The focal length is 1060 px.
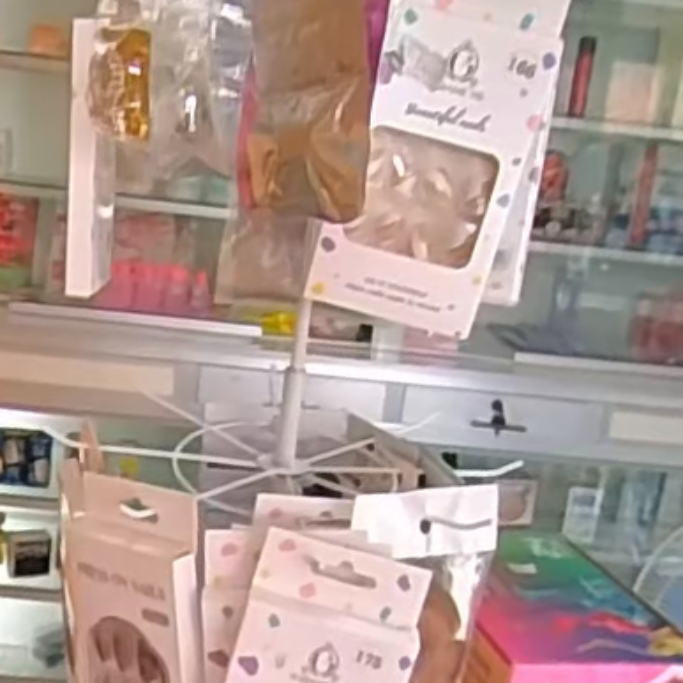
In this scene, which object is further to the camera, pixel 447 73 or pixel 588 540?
pixel 588 540

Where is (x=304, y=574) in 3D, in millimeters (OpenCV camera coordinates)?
(-15, 92, 415)

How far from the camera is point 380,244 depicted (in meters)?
0.43

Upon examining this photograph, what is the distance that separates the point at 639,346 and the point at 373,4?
218.0 centimetres

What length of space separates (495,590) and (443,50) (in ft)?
1.43

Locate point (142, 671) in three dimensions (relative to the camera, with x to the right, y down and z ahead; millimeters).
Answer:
(-86, 143, 447)

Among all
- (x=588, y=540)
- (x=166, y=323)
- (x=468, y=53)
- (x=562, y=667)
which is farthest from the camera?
(x=588, y=540)

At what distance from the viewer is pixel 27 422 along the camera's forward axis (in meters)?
2.08

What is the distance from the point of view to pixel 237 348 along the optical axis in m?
1.92

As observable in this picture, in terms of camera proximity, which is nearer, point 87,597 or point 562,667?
point 87,597

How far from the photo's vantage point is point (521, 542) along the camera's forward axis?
820 millimetres

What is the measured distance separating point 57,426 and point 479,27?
67.93 inches

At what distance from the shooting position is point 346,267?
42.6cm

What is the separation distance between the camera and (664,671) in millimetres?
649

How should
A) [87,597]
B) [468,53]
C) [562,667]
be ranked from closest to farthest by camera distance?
1. [468,53]
2. [87,597]
3. [562,667]

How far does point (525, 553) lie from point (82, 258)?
474mm

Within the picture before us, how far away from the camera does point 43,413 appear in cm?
197.2

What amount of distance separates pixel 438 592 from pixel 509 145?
0.20 m

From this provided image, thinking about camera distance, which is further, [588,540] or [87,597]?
[588,540]

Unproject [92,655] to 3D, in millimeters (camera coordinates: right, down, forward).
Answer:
(-112, 141, 464)

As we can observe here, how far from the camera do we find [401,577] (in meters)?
0.42

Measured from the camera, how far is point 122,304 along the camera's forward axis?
6.600ft

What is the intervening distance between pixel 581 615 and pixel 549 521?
80.29 inches
